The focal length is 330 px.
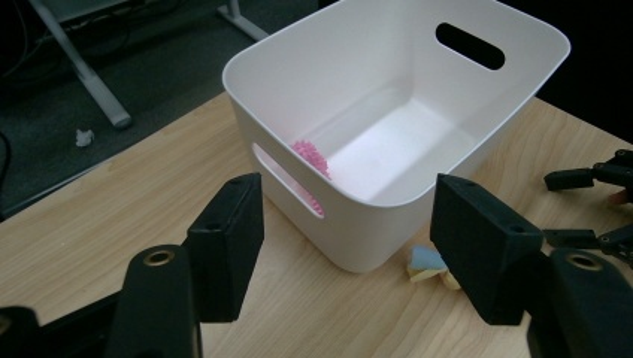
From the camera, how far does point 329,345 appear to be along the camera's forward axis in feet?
0.902

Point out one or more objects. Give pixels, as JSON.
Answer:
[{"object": "pink toy", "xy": [309, 158]}]

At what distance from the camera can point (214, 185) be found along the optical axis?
1.189 feet

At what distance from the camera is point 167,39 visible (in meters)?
1.637

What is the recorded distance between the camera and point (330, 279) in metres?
0.305

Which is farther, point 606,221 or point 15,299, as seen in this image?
point 606,221

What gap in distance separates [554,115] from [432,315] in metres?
0.327

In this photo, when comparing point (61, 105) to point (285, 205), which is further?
point (61, 105)

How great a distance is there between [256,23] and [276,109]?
162.7 cm

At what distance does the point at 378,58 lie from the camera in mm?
393

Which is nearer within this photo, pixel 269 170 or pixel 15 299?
pixel 269 170

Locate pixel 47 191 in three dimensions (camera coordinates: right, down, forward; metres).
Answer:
(-0.941, 0.043, 1.121)

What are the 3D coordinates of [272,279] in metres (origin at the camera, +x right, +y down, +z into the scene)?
(-0.042, 0.094, 0.305)

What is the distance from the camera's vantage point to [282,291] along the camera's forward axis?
298 mm

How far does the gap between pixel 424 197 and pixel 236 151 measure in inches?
9.98

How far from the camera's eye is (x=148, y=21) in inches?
67.77

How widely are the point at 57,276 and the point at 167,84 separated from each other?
132.9 centimetres

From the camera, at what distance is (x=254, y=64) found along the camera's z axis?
0.271 m
